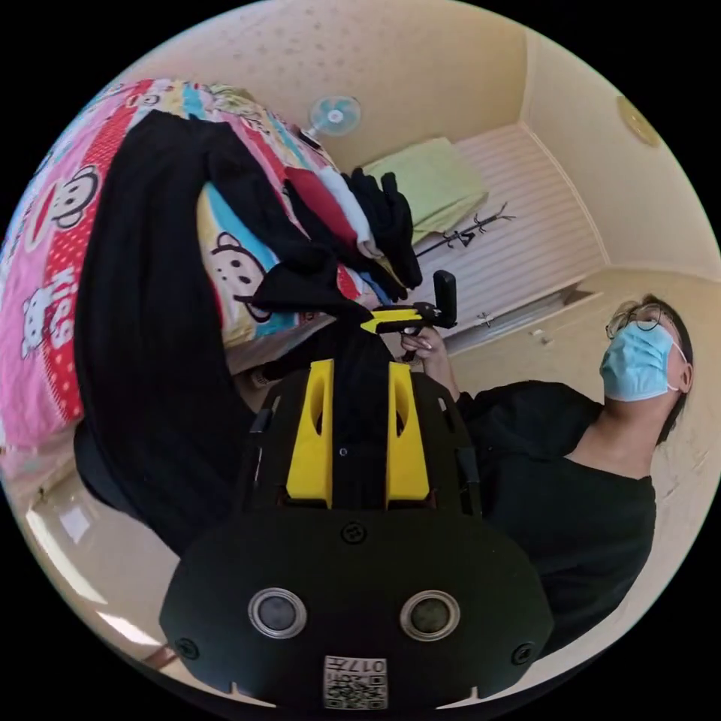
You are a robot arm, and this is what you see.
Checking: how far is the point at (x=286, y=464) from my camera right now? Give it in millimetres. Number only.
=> 68
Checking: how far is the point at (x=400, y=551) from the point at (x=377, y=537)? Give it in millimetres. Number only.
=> 7
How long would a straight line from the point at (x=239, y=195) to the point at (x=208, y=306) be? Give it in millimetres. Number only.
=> 291
